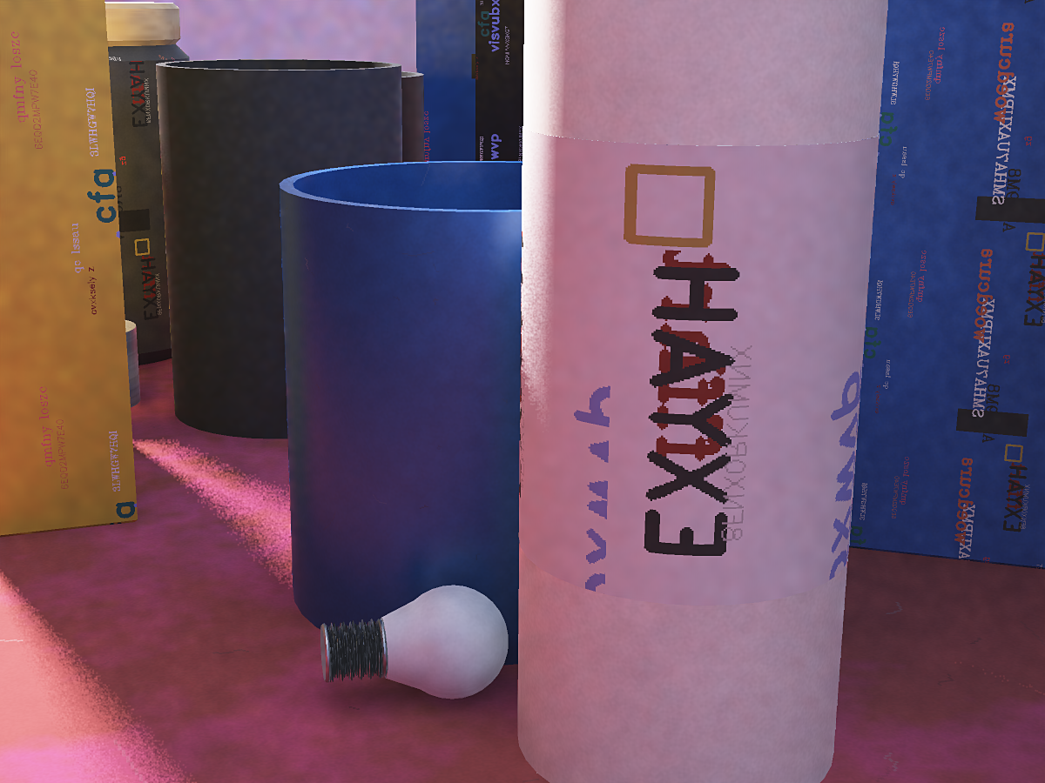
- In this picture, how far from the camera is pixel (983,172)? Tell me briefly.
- That's 34.3cm.
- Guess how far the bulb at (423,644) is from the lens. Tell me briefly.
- Somewhere near 28.3cm.
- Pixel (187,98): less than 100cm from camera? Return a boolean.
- true
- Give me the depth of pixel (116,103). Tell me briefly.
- Roughly 52.1cm from the viewpoint.
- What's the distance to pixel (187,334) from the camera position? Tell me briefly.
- About 46.7cm from the camera.
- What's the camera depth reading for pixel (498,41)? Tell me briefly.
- Close to 56.6cm.
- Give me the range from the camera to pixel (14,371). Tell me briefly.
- 36.8cm, roughly.
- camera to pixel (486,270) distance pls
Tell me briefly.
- About 28.6cm.
